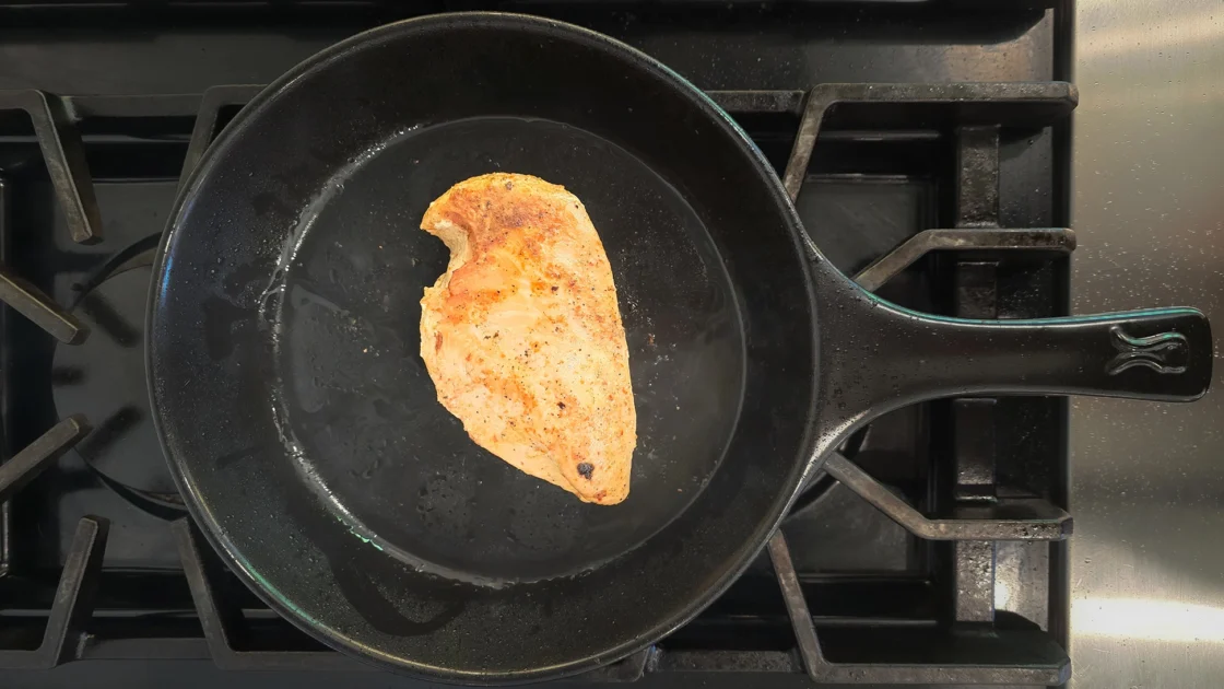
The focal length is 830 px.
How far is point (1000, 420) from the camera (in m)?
0.342
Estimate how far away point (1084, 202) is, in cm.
33.7
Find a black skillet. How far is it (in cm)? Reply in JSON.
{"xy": [692, 301], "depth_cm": 34.9}
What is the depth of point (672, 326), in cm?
34.8
